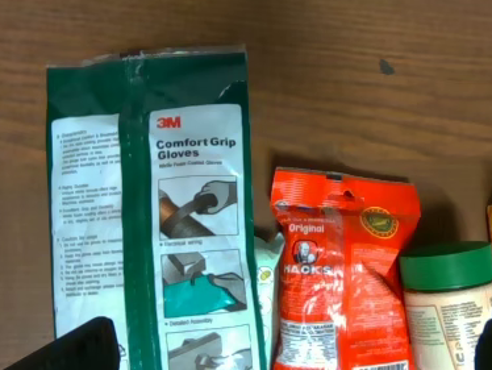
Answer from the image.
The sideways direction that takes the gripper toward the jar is right.
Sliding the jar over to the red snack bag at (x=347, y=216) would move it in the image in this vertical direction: up.
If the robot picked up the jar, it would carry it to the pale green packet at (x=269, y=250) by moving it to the left in the frame.
